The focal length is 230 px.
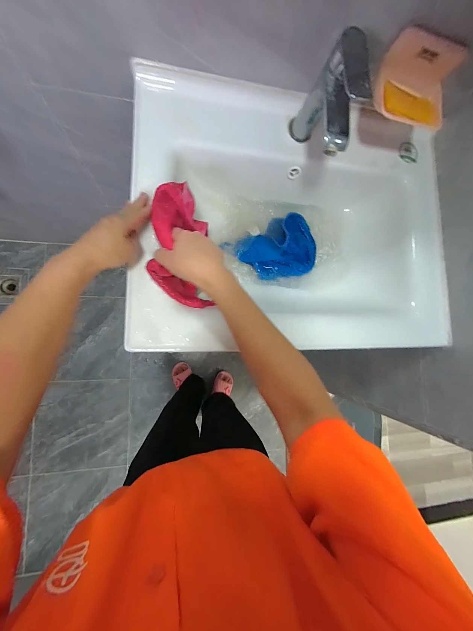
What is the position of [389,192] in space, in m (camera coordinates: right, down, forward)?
(0.324, -0.259, 0.487)

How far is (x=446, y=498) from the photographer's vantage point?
133.9 cm

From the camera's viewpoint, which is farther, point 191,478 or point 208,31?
point 208,31

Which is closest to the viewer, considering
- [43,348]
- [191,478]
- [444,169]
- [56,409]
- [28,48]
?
[43,348]

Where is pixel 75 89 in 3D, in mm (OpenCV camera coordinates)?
(-290, -407, 415)

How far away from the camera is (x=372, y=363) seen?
632 millimetres

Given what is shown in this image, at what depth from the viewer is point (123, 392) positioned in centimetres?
108.5

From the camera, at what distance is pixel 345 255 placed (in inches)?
21.34

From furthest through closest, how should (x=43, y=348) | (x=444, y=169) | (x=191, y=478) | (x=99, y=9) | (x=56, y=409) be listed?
(x=56, y=409)
(x=444, y=169)
(x=99, y=9)
(x=191, y=478)
(x=43, y=348)

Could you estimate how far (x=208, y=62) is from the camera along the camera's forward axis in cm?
37.9

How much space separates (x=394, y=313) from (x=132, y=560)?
0.548 meters

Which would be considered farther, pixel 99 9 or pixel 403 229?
pixel 403 229

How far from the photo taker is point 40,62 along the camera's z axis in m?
0.378

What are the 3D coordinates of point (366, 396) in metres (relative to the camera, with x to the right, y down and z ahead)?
(0.370, 0.230, 0.658)

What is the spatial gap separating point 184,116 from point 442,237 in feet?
1.780

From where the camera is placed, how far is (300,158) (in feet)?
1.556

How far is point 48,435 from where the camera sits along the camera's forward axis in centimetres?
102.9

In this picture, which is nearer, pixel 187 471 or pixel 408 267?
pixel 187 471

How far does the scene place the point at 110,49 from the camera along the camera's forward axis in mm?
365

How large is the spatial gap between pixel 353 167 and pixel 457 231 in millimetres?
239

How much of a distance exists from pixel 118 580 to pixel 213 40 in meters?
0.640

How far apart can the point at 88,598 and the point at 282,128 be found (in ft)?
2.108

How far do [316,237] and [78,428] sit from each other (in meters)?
1.256
